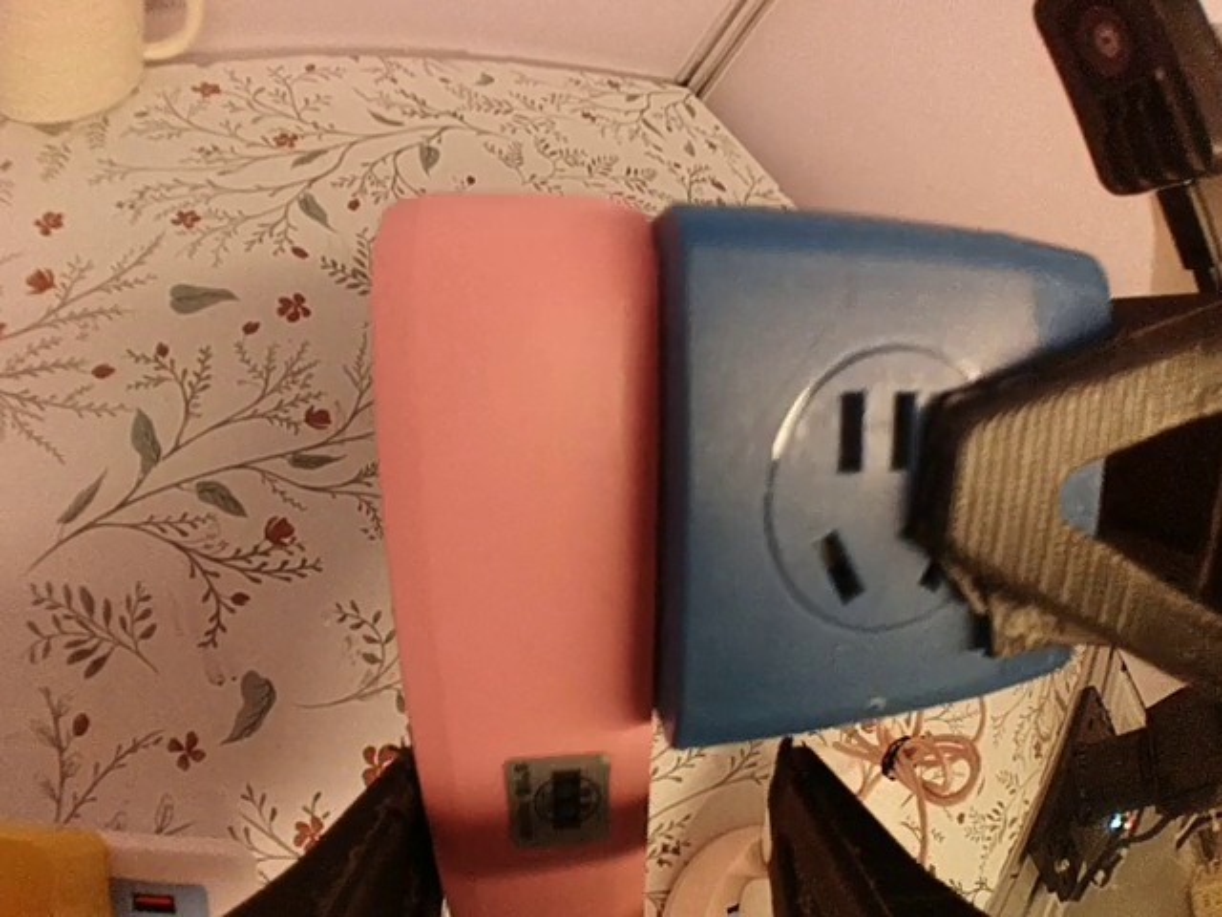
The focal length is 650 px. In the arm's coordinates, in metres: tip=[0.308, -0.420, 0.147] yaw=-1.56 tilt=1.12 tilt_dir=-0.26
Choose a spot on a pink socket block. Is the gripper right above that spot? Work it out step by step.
Pink socket block: pixel (516, 304)
Going straight down, the gripper lands at: (607, 779)
Offset right in the image ≈ -0.039 m
Offset up in the image ≈ 0.034 m
Image right, in the arm's axes = (cos(yaw), sin(yaw)) = (cos(-1.56), sin(-1.56)) = (0.011, -1.000)
Image up, in the arm's axes = (-sin(yaw), cos(yaw)) = (1.000, 0.011)
Move = offset right × image right + offset up × image up = -0.039 × (0.011, -1.000) + 0.034 × (1.000, 0.011) = (0.034, 0.039) m
New position = tip + move = (0.308, -0.420) + (0.034, 0.039) = (0.342, -0.381) m
Length of the move = √(0.034² + 0.039²) = 0.052 m
Lined up (within 0.02 m)? 0.052 ≥ 0.02, so no
